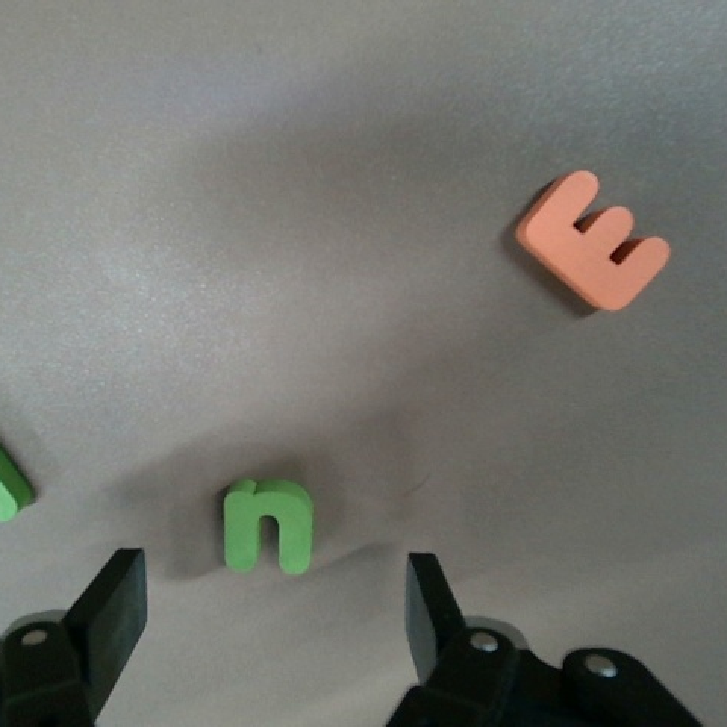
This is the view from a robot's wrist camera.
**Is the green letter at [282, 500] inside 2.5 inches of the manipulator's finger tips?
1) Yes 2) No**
1

